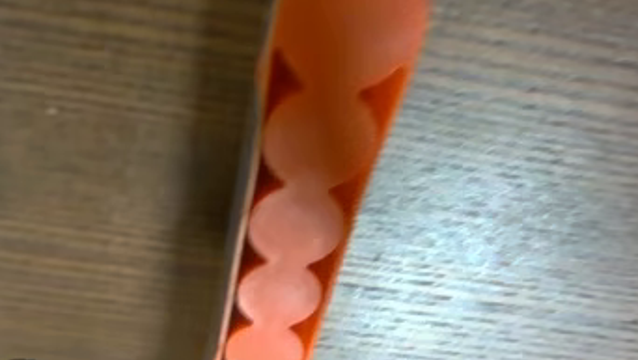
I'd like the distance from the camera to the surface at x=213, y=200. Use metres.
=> 0.110 m
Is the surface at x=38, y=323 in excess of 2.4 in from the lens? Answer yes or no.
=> Yes
